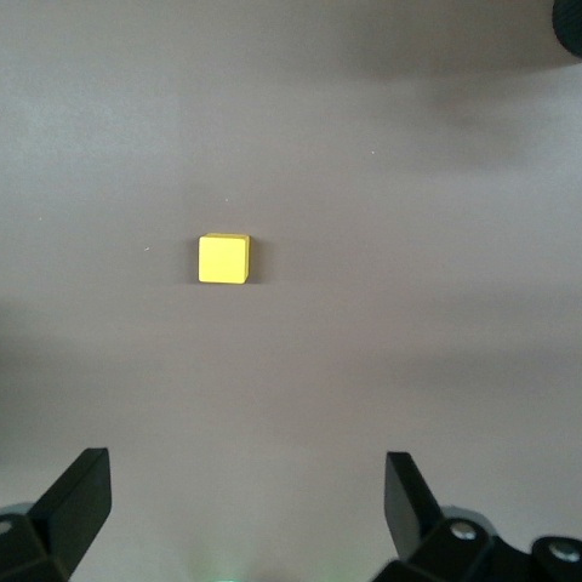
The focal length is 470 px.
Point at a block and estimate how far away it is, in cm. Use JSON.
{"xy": [223, 258], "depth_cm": 51.2}
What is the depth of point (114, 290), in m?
0.573
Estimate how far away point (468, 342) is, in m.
0.575
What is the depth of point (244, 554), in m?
0.648
